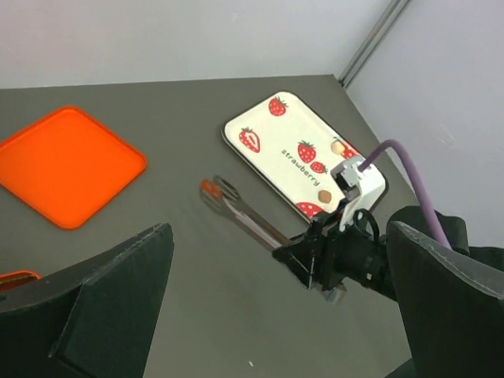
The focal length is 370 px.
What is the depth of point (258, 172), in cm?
75.2
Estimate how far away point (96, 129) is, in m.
0.662
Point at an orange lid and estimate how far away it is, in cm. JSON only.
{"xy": [64, 164], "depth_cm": 60.5}
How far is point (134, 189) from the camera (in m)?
0.634
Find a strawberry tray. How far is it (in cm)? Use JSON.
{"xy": [293, 149], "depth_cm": 82.9}
